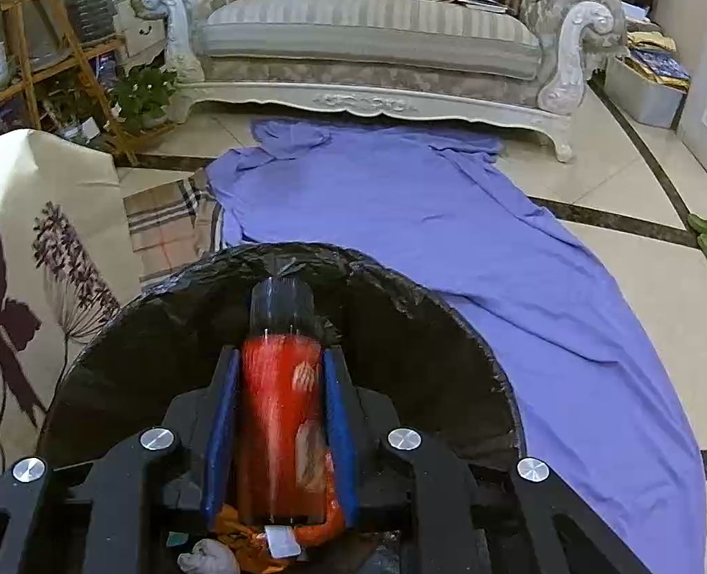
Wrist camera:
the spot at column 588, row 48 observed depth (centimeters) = 116.7
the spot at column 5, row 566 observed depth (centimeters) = 3.6
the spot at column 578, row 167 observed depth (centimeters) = 143.8
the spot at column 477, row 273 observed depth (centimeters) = 103.5
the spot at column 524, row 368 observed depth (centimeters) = 85.9
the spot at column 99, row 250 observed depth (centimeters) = 38.1
